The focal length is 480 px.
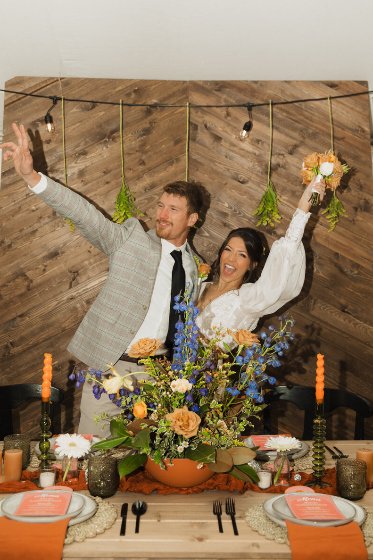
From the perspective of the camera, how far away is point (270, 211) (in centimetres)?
297

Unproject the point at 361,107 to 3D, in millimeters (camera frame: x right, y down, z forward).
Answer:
(1118, -1100, 3073)

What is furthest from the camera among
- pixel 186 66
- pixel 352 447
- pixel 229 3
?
pixel 186 66

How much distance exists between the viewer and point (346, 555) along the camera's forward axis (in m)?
1.07

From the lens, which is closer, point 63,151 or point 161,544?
point 161,544

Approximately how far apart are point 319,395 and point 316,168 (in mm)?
1271

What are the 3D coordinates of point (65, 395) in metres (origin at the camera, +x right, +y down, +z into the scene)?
(-0.75, 0.72, 3.00)

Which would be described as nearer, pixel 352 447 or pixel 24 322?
pixel 352 447

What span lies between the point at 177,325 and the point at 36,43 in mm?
2077

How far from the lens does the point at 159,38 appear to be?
2.56m

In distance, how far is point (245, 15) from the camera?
91.3 inches

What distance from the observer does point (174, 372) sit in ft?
4.47

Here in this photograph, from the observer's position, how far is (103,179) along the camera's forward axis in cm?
304

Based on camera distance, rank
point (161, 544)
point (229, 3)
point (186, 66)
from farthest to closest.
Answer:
point (186, 66)
point (229, 3)
point (161, 544)

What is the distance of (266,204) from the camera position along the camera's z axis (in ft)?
9.72

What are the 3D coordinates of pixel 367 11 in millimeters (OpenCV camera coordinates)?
(864, -1280, 2294)

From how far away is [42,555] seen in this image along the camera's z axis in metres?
1.06

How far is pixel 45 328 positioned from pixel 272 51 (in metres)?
2.12

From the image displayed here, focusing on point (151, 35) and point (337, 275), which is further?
point (337, 275)

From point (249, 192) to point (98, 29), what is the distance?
127 centimetres

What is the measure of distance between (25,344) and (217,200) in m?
1.51

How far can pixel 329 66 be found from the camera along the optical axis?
2.88m

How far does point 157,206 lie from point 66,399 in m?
1.34
